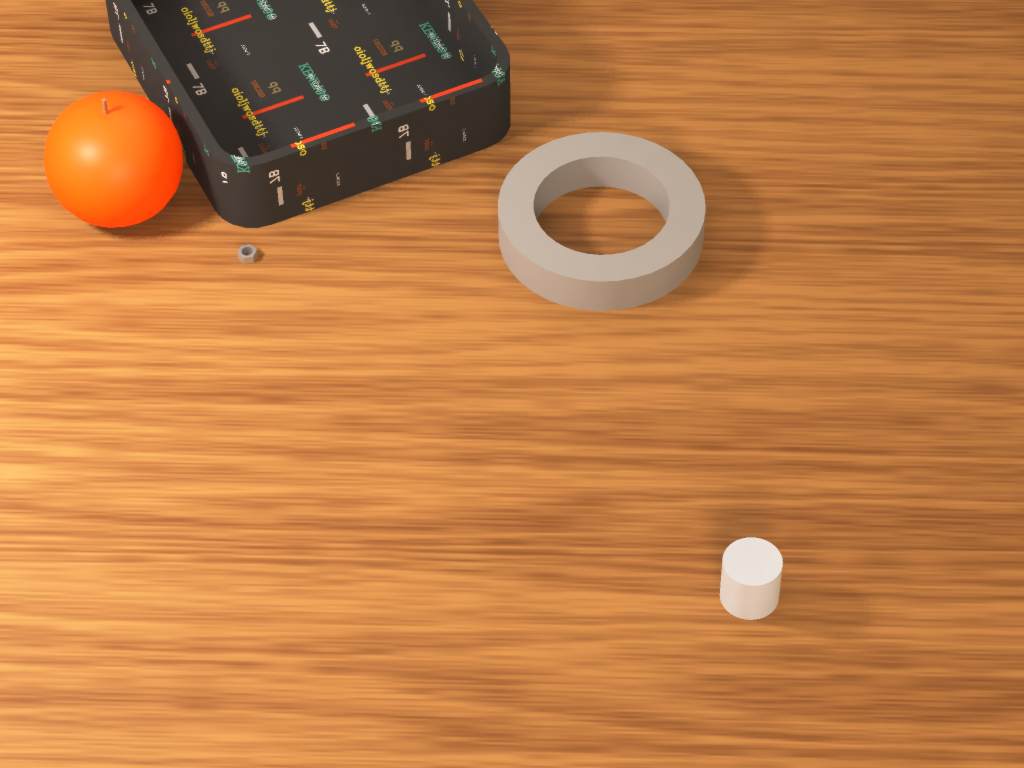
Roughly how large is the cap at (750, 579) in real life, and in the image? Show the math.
True size ≈ 4.1 cm
Opposite edges: (746, 619), (755, 538)
Size in the image = √((755 - 746)² + (619 - 538)²) = 81 px
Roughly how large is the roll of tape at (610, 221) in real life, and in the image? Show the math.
True size ≈ 11.4 cm
Opposite edges: (498, 221), (704, 221)
Size in the image = 704 - 498 = 206 px
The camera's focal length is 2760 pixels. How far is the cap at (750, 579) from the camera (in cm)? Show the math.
Depth = focal length × true size / size in the image = 2760 × 4.1 / 81 = 139.7 cm
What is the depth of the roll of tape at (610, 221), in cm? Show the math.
Depth = focal length × true size / size in the image = 2760 × 11.4 / 206 = 152.7 cm
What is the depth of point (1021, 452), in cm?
144.9
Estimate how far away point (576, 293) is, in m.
1.508
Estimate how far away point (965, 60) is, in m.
1.643
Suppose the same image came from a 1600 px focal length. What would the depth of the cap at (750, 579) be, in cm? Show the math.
Depth = focal length × true size / size in the image = 1600 × 4.1 / 81 = 81.0 cm
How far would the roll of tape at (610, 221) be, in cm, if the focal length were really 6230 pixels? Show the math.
Depth = focal length × true size / size in the image = 6230 × 11.4 / 206 = 344.8 cm
